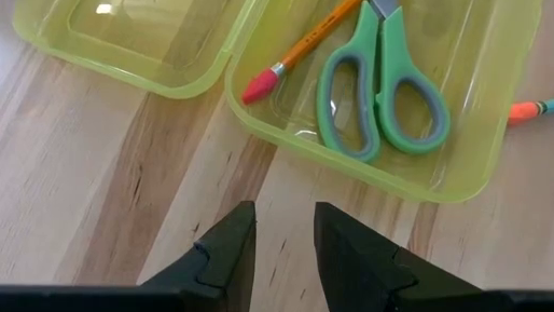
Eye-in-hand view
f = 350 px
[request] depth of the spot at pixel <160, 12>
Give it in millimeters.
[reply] 224
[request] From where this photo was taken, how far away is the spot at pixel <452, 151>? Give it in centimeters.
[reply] 21
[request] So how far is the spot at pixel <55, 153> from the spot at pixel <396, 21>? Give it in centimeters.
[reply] 22
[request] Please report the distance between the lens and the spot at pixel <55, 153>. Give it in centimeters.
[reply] 20
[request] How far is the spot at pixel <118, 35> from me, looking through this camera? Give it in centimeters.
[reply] 22
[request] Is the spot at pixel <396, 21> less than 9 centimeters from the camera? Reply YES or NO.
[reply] NO
